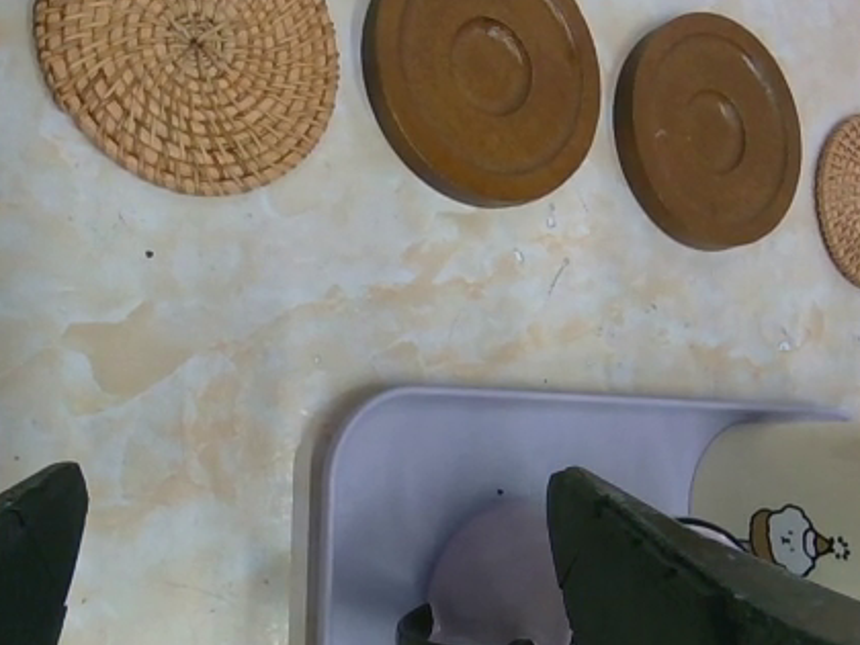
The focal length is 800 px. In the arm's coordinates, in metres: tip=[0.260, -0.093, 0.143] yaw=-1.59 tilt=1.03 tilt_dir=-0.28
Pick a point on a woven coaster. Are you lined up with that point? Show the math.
Woven coaster: pixel (181, 19)
Spot straight below the gripper: (169, 478)
Error right in the image ~ -0.001 m
Error up in the image ~ 0.155 m
Image right, in the arm's axes = (cos(yaw), sin(yaw)) = (cos(-1.59), sin(-1.59)) = (-0.019, -1.000)
Image up, in the arm's axes = (-sin(yaw), cos(yaw)) = (1.000, -0.019)
Move = error right * image right + error up * image up = -0.001 * (-0.019, -1.000) + 0.155 * (1.000, -0.019) = (0.155, -0.002) m
Goal = tip + move = (0.260, -0.093) + (0.155, -0.002) = (0.415, -0.095) m
Distance to move = sqrt(0.155**2 + (-0.002)**2) = 0.155 m
Lined up (within 0.02 m)? 0.155 >= 0.02, so no
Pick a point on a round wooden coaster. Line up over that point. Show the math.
Round wooden coaster: pixel (480, 56)
Spot straight below the gripper: (169, 478)
Error right in the image ~ 0.119 m
Error up in the image ~ 0.166 m
Image right, in the arm's axes = (cos(yaw), sin(yaw)) = (cos(-1.59), sin(-1.59)) = (-0.019, -1.000)
Image up, in the arm's axes = (-sin(yaw), cos(yaw)) = (1.000, -0.019)
Move = error right * image right + error up * image up = 0.119 * (-0.019, -1.000) + 0.166 * (1.000, -0.019) = (0.164, -0.122) m
Goal = tip + move = (0.260, -0.093) + (0.164, -0.122) = (0.424, -0.215) m
Distance to move = sqrt(0.164**2 + (-0.122)**2) = 0.204 m
Lined up already (within 0.02 m)? 0.204 >= 0.02, so no
